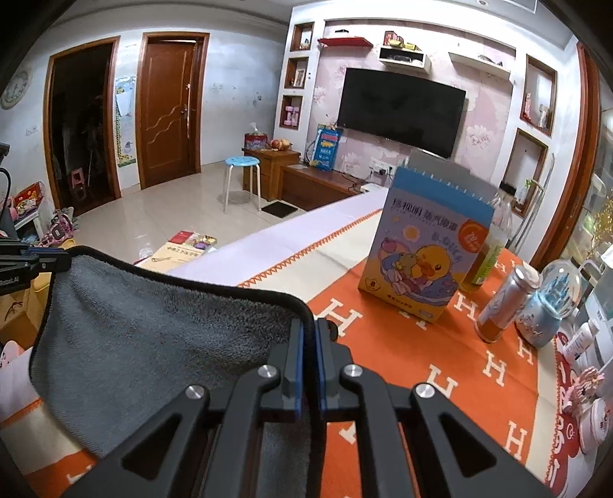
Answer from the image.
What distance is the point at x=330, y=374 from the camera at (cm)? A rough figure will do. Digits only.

8

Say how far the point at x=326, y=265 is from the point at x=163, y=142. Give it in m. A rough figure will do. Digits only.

3.29

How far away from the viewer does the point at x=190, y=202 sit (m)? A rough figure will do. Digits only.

2.15

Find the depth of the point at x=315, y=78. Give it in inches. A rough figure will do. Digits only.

72

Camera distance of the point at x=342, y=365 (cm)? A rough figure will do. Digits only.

8

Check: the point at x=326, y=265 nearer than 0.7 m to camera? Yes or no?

Yes.

